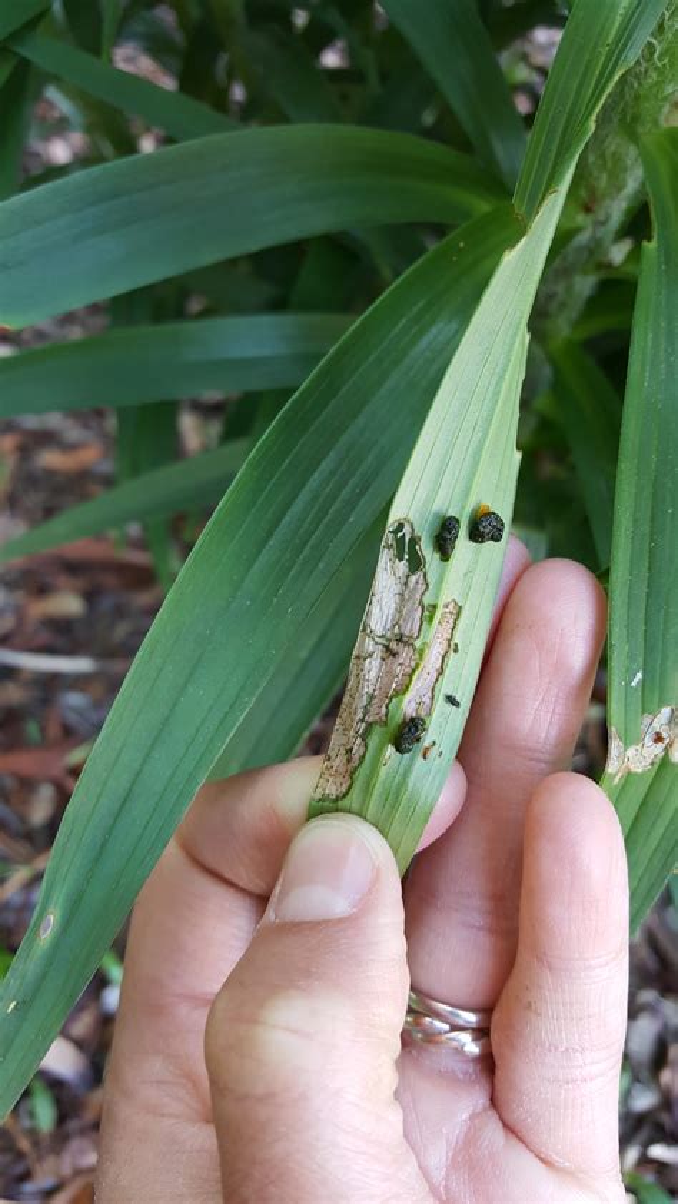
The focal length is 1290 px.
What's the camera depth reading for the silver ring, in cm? The estimated depth of the silver ring from the camera is 25.4 cm.
